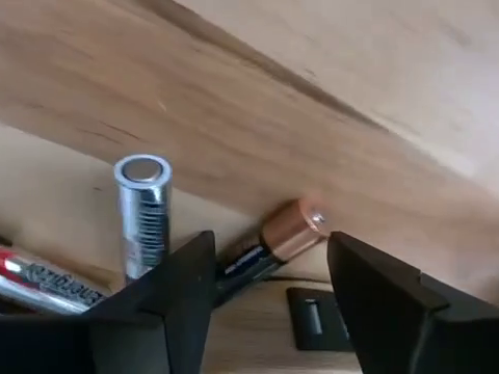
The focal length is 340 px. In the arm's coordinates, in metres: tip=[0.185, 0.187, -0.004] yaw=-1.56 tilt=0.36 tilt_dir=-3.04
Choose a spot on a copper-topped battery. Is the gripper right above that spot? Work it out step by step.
Copper-topped battery: pixel (269, 244)
Where the gripper would land: (276, 246)
Gap right in the image ≈ -0.003 m
Gap up in the image ≈ 0.004 m
Image right, in the arm's axes = (cos(yaw), sin(yaw)) = (cos(-1.56), sin(-1.56)) = (0.011, -1.000)
Image up, in the arm's axes = (-sin(yaw), cos(yaw)) = (1.000, 0.011)
Move = gap right · image right + gap up · image up = -0.003 · (0.011, -1.000) + 0.004 · (1.000, 0.011) = (0.004, 0.003) m
New position = tip + move = (0.185, 0.187) + (0.004, 0.003) = (0.189, 0.190) m
Length of the move = √(0.004² + 0.003²) = 0.005 m
Lined up (within 0.02 m)? 0.005 < 0.02, so yes
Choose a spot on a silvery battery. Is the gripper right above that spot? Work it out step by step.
Silvery battery: pixel (140, 208)
Where the gripper would land: (276, 246)
Gap right in the image ≈ -0.038 m
Gap up in the image ≈ 0.025 m
Image right, in the arm's axes = (cos(yaw), sin(yaw)) = (cos(-1.56), sin(-1.56)) = (0.011, -1.000)
Image up, in the arm's axes = (-sin(yaw), cos(yaw)) = (1.000, 0.011)
Move = gap right · image right + gap up · image up = -0.038 · (0.011, -1.000) + 0.025 · (1.000, 0.011) = (0.025, 0.038) m
New position = tip + move = (0.185, 0.187) + (0.025, 0.038) = (0.210, 0.225) m
Length of the move = √(0.025² + 0.038²) = 0.045 m
Lined up (within 0.02 m)? 0.045 ≥ 0.02, so no
